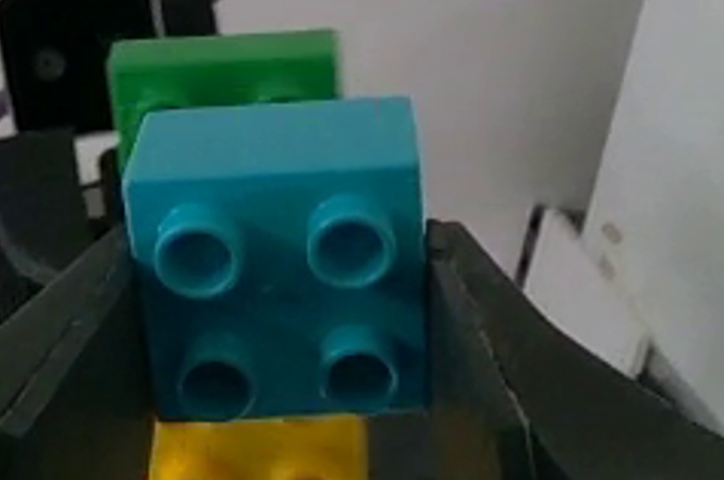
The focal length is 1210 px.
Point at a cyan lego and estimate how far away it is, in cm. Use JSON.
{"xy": [275, 211], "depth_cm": 12.5}
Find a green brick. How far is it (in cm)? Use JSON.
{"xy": [260, 65], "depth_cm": 17.3}
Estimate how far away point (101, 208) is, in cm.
26.8
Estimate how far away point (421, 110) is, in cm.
76.0
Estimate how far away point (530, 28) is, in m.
0.753
